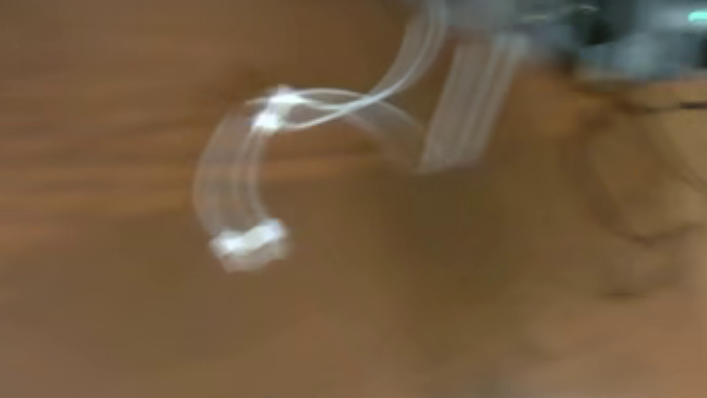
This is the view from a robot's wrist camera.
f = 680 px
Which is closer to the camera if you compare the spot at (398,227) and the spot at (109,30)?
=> spot at (109,30)
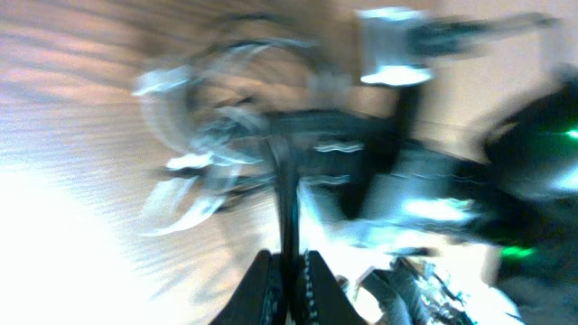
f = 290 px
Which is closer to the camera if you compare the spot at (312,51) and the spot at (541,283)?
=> spot at (541,283)
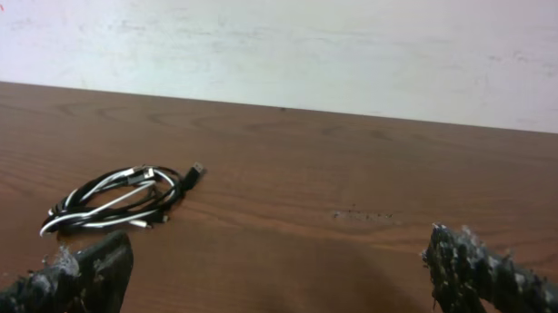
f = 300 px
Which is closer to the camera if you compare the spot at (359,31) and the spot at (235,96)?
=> spot at (359,31)
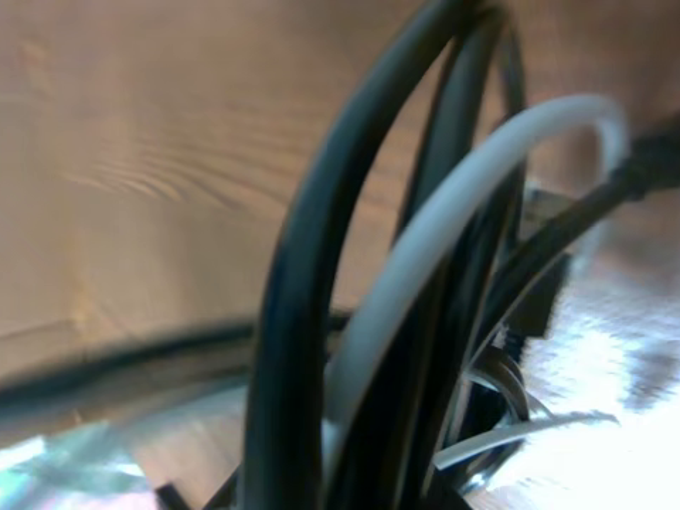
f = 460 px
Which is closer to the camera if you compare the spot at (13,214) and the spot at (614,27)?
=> spot at (614,27)
